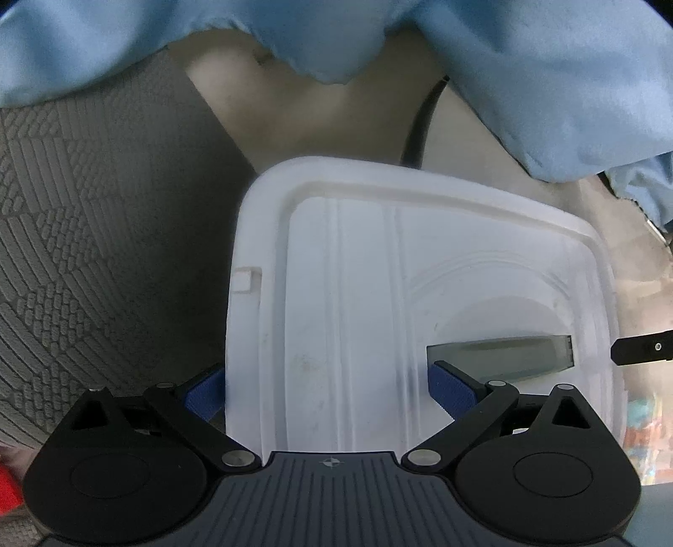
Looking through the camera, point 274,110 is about 44.1 cm away.
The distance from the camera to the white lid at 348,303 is 13.6 cm.
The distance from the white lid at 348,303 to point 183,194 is 29.9 cm.
